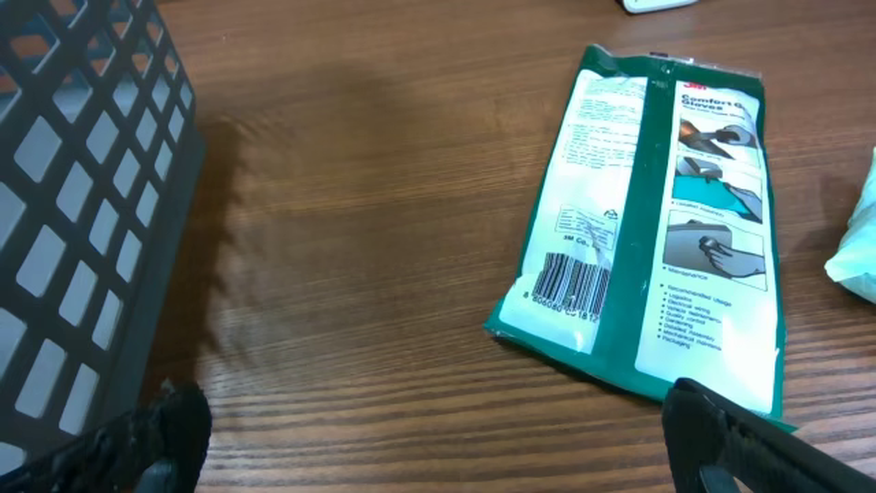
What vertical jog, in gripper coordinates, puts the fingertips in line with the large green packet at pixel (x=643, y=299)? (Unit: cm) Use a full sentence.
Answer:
For the arm to point straight at the large green packet at pixel (x=643, y=299), its up/down shift in gripper coordinates is 5.1 cm down.
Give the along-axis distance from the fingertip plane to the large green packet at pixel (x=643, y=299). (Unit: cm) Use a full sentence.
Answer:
The large green packet at pixel (x=643, y=299) lies ahead of the gripper tips, along the gripper axis, by 12.2 cm.
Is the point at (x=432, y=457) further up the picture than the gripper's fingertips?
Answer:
No.
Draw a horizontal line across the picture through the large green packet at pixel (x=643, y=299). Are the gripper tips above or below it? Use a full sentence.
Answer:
The gripper tips appear below the large green packet at pixel (x=643, y=299) in the picture.
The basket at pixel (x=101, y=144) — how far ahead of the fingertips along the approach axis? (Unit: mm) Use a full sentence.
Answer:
The fingertips would draw even with the basket at pixel (x=101, y=144) after a forward move of 139 mm.
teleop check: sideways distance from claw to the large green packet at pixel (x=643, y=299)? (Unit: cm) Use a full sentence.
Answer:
The left/right displacement of the large green packet at pixel (x=643, y=299) relative to the tool tip is 10.5 cm right.
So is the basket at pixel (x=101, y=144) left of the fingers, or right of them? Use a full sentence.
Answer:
Horizontally, the basket at pixel (x=101, y=144) is offset from the gripper to the left.
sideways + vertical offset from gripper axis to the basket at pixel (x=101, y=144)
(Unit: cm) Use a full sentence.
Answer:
The in-plane displacement from the gripper axis to the basket at pixel (x=101, y=144) amounts to 16.1 cm left and 2.4 cm up.
